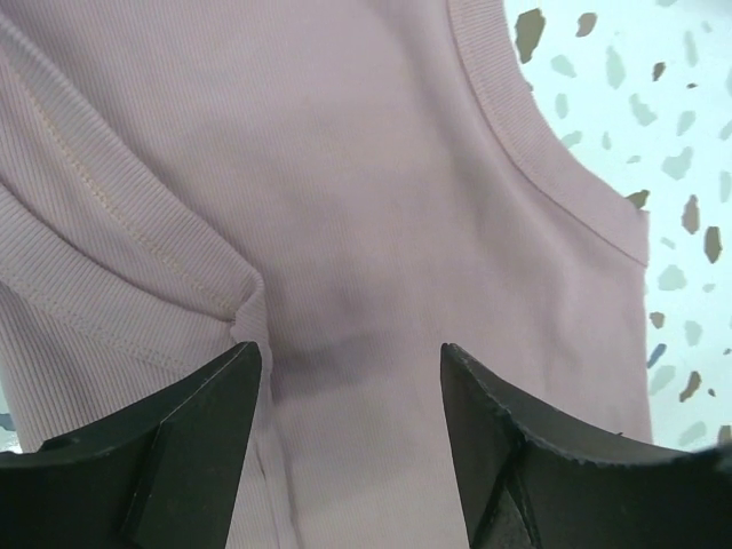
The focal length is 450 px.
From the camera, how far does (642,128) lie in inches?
8.82

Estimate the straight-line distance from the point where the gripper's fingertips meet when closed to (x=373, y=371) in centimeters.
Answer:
5.1

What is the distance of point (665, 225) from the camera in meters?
0.23

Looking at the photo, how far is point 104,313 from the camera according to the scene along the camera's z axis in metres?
0.16

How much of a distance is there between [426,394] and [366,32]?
15.7cm

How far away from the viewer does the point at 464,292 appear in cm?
20.5

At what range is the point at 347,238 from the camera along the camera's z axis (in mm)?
187

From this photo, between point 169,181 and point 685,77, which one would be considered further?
point 685,77

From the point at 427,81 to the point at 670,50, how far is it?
136 mm

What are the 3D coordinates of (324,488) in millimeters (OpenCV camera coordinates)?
(-22, 92, 195)

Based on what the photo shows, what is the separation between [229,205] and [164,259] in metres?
0.03

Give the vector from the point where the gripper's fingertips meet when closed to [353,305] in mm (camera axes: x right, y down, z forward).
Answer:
(0, -13, 42)

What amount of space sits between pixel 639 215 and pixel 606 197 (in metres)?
0.02

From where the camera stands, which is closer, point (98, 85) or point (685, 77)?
point (98, 85)

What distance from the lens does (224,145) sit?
17.0 cm

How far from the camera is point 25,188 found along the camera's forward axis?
0.505ft

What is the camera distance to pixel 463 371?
114mm

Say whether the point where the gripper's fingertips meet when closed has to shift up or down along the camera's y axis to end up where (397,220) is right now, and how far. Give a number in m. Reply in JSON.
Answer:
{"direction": "up", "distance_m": 0.049}

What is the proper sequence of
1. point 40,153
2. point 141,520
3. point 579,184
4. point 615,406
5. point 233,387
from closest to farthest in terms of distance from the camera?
point 141,520 < point 233,387 < point 40,153 < point 579,184 < point 615,406

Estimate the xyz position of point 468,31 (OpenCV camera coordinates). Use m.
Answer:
(0.042, -0.108, 0.193)

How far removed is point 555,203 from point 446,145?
62 millimetres

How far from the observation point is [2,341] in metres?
0.16

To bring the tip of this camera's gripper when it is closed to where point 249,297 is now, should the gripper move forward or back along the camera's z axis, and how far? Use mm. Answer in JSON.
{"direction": "forward", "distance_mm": 29}

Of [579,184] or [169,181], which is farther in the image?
[579,184]

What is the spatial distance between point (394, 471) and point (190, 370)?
0.10 meters

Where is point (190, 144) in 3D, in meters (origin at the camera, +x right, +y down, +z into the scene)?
(-0.069, -0.050, 0.167)

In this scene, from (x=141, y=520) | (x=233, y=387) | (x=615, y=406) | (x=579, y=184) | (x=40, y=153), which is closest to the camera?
(x=141, y=520)
